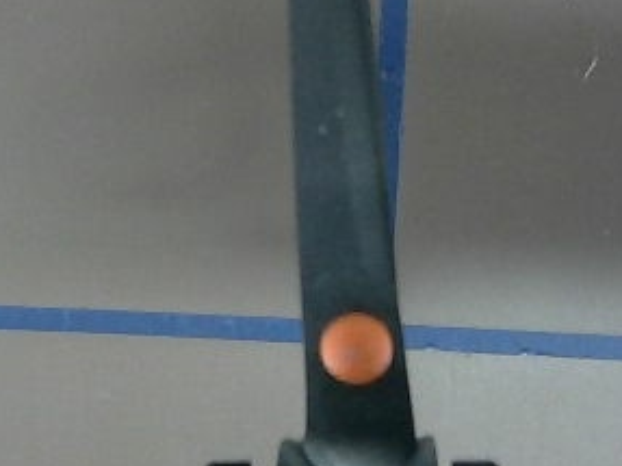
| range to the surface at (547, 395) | 396 millimeters |
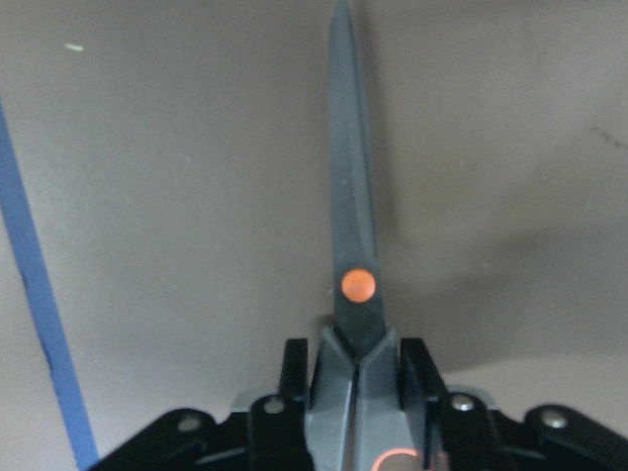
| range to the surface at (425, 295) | 169 millimeters |
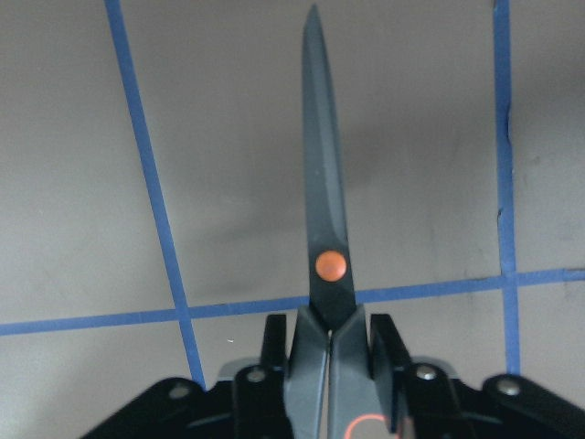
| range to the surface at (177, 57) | 283 millimeters |
